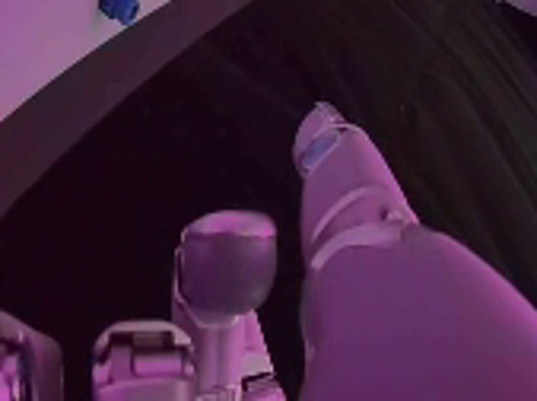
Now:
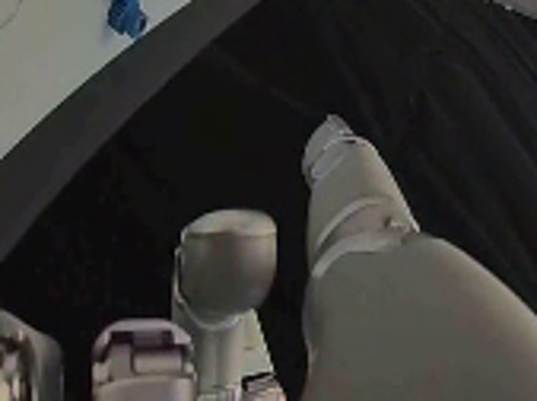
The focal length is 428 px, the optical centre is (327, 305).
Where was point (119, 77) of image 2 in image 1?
[106, 64]
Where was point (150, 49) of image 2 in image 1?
[140, 38]
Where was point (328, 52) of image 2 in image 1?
[318, 57]
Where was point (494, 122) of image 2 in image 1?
[479, 138]
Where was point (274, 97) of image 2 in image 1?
[262, 97]
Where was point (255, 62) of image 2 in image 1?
[245, 61]
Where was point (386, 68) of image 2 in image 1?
[374, 77]
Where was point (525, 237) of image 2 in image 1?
[506, 254]
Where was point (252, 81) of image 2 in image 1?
[241, 80]
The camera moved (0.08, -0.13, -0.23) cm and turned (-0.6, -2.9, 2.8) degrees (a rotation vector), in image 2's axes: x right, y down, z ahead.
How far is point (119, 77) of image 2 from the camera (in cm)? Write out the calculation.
Match in image 1: (106, 64)
Lens distortion: too large to triangulate
Depth by eye ≈ 30.5 cm
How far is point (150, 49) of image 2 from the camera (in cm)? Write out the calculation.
Match in image 1: (140, 38)
Lens distortion: too large to triangulate
Depth by eye ≈ 32.9 cm
